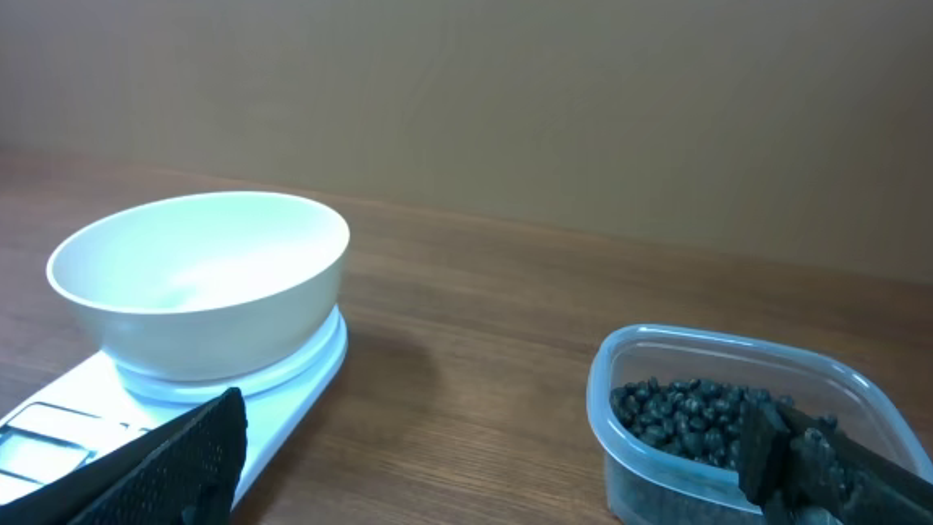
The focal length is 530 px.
Give the along-axis distance from the fingertip plane to the white scale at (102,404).
A) 16.2cm B) 8.6cm C) 4.5cm
A) 16.2cm
side-to-side offset of the white scale from fingertips
A) left by 23.5cm B) right by 23.5cm
A) left by 23.5cm
How far must the arm move sideways so the gripper is aligned with the white bowl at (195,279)?
A) right by 22.9cm B) left by 22.9cm
B) left by 22.9cm
What's the distance to the white bowl from the camera position?
A) 81.9cm B) 38.7cm
B) 38.7cm
